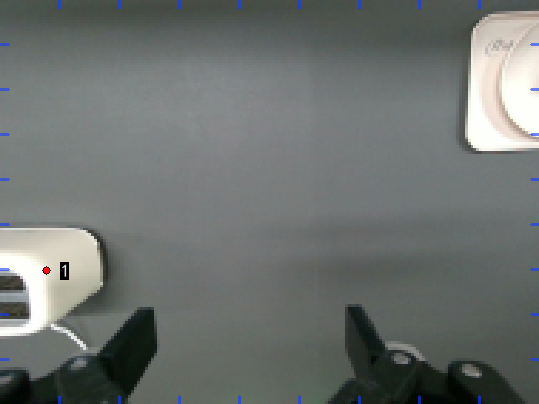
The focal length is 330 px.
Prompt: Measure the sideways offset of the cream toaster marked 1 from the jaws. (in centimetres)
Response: Left 32.0cm

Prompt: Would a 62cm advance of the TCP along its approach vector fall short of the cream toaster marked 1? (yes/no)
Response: No

